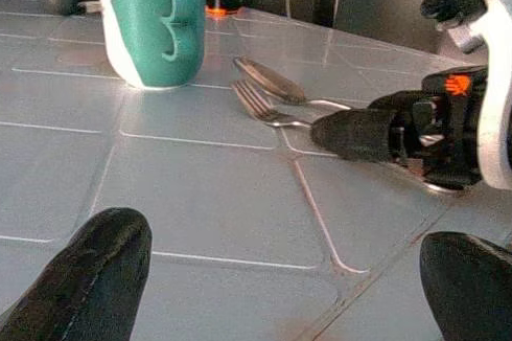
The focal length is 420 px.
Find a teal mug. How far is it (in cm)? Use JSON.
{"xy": [153, 1], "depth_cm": 28.0}
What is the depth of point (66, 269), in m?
0.071
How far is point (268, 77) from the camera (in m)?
0.328
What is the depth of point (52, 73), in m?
0.341
